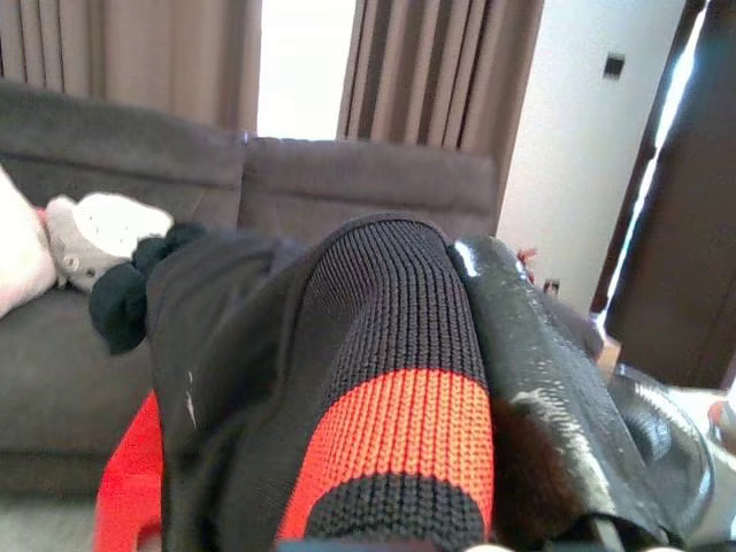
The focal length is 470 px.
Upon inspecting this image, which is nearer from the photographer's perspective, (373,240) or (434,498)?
(434,498)

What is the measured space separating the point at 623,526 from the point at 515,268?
39mm

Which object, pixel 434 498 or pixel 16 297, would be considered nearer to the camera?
pixel 434 498

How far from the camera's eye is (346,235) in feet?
0.31

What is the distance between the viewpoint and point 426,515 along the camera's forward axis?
61mm

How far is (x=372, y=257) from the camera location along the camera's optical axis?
0.08 m

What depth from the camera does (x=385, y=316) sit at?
0.07m

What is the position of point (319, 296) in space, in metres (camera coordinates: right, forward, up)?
(-0.010, 0.096, -0.005)

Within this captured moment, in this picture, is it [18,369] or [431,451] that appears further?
[18,369]

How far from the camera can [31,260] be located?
93.2cm

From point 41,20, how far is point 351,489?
1.71 m

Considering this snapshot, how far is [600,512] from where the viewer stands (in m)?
0.06

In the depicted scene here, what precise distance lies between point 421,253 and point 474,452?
3.3cm

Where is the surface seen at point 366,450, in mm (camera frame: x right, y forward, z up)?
(-1, 70, -27)

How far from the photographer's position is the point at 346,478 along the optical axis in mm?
68

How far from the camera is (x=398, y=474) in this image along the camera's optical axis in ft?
0.22
